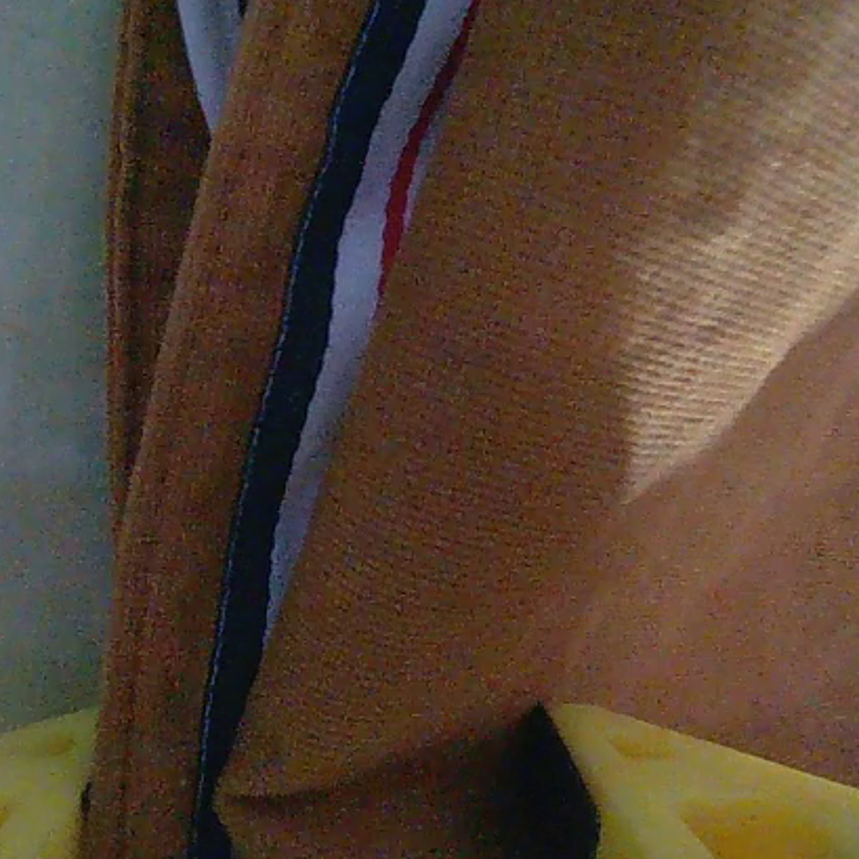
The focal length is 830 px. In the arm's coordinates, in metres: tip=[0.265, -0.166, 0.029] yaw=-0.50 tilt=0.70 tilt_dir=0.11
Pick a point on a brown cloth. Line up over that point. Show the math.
Brown cloth: pixel (666, 469)
Spot straight below the gripper: (343, 694)
Gap right in the image ≈ 0.024 m
Gap up in the image ≈ 0.028 m
Image right, in the arm's axes = (cos(yaw), sin(yaw)) = (cos(-0.50), sin(-0.50)) = (0.878, -0.479)
Image up, in the arm's axes = (-sin(yaw), cos(yaw)) = (0.479, 0.878)
Move = gap right * image right + gap up * image up = 0.024 * (0.878, -0.479) + 0.028 * (0.479, 0.878) = (0.034, 0.013) m
New position = tip + move = (0.265, -0.166) + (0.034, 0.013) = (0.299, -0.153) m
Length of the move = sqrt(0.034^2 + 0.013^2) = 0.036 m
Already lined up (within 0.02 m)? 0.036 >= 0.02, so no
